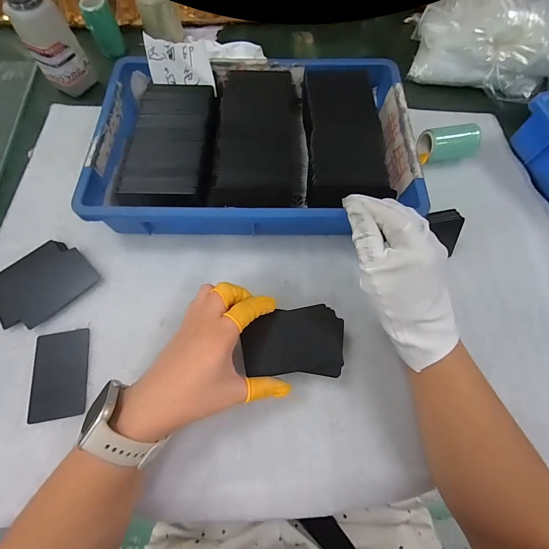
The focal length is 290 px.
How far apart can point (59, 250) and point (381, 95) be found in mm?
459

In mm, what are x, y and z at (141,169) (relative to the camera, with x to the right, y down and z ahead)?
(-157, -125, 338)

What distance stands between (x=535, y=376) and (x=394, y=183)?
0.258 meters

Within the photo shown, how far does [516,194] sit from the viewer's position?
359mm

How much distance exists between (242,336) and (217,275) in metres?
0.096

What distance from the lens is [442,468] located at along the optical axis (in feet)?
0.820

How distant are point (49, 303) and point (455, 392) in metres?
0.411

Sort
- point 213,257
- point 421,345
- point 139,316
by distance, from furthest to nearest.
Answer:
point 213,257
point 139,316
point 421,345

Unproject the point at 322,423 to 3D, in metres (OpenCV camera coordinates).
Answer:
(0.047, 0.145, 0.278)

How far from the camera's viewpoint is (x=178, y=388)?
21.4 centimetres

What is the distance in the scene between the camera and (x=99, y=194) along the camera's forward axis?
12.55 inches

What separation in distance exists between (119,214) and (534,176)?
0.515 m

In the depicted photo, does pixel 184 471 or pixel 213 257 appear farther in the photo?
pixel 213 257

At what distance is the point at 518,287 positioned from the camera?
1.084ft

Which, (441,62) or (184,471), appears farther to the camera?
(441,62)

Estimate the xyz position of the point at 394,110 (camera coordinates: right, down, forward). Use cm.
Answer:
(14.9, -20.3, 35.3)

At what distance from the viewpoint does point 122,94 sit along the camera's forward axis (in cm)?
36.7

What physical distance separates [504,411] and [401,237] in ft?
0.569

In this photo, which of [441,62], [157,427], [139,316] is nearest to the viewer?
[157,427]

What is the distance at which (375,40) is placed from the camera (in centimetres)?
47.9

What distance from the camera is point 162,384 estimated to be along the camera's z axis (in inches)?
8.55

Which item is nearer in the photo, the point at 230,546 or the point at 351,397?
the point at 351,397

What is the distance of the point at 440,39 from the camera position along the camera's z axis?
1.332 ft
